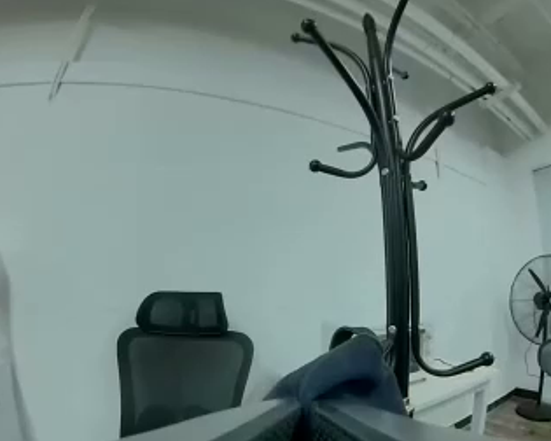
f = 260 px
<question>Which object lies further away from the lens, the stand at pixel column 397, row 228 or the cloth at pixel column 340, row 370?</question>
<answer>the stand</answer>
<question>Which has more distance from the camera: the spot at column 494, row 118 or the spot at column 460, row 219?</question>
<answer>the spot at column 494, row 118</answer>
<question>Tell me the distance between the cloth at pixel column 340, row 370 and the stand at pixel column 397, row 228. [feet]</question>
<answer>approx. 1.1 feet</answer>
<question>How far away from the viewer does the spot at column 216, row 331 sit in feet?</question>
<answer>approx. 3.2 feet</answer>
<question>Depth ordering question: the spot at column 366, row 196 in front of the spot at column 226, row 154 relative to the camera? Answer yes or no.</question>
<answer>no</answer>
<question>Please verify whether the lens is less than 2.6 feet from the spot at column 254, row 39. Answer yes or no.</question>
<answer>no</answer>
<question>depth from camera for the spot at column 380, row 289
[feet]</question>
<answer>approx. 4.8 feet</answer>
